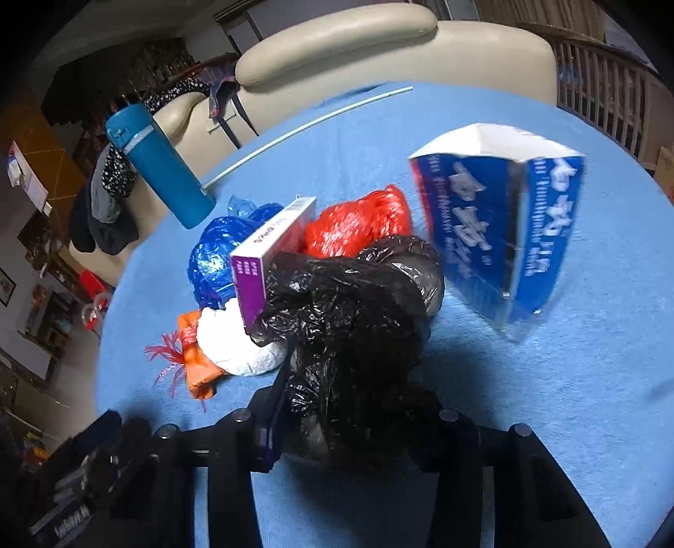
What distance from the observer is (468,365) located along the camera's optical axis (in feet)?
0.380

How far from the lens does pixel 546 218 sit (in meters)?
0.068

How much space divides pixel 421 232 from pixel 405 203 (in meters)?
0.038

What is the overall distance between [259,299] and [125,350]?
271mm

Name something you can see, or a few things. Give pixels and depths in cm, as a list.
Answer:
- crumpled black plastic bag (358, 321): 8.8 cm
- blue tissue box (506, 236): 8.1 cm
- purple-ended carton (261, 261): 9.6 cm
- red bag (358, 224): 13.8 cm

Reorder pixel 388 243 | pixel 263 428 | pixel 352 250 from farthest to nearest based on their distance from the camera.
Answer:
pixel 352 250
pixel 388 243
pixel 263 428

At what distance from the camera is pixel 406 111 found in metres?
0.335

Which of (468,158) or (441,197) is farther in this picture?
(441,197)

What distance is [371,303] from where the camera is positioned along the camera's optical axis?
0.291 ft

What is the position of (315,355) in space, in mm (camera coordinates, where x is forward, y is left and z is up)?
(89, 9, -20)

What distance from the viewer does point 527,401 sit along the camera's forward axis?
9.3cm

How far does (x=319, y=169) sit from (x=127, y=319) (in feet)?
1.077

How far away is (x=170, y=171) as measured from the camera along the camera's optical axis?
10.62 inches

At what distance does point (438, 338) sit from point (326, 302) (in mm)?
72

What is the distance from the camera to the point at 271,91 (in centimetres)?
48.9

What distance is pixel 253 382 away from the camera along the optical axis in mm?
152

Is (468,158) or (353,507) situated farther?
(353,507)

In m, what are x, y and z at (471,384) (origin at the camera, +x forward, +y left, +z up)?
(0.110, -0.064, -0.043)
